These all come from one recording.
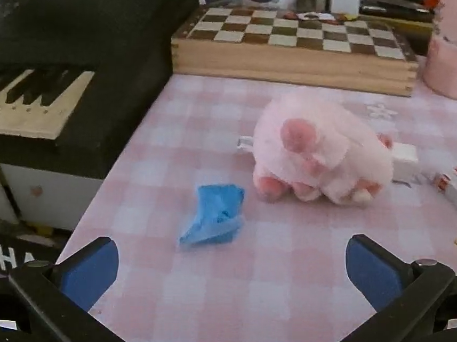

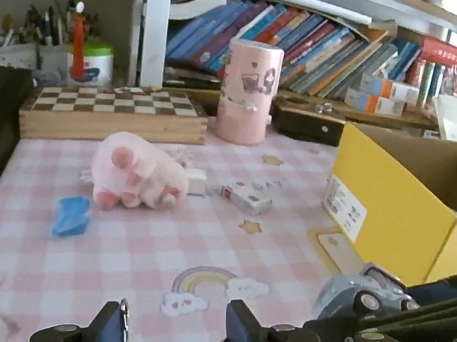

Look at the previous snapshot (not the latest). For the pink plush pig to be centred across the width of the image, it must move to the left.
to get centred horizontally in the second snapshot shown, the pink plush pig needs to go right.
